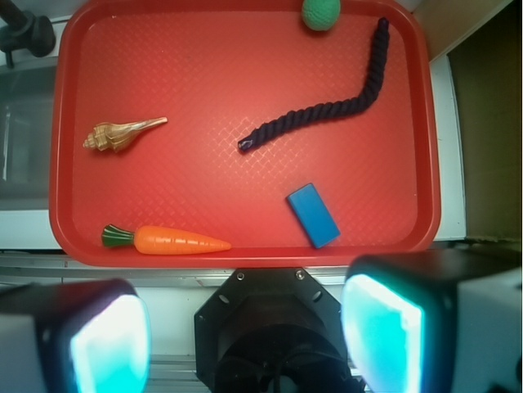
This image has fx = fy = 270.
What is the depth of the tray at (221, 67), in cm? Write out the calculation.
Physical size ~ 41.0 cm
Opposite edges: (53, 133), (435, 133)
Size in pixels = 435 - 53 = 382 px
Depth = focal length * physical size / size in pixels = 270 * 41.0 / 382 = 29.0 cm
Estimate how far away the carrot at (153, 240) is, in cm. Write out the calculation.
Physical size ~ 12.2 cm
Opposite edges: (102, 238), (227, 243)
Size in pixels = sqrt((227 - 102)**2 + (243 - 238)**2) = 125 px
Depth = focal length * physical size / size in pixels = 270 * 12.2 / 125 = 26.4 cm
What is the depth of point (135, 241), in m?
0.26
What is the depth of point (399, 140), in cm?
29.1
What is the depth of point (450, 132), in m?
0.30
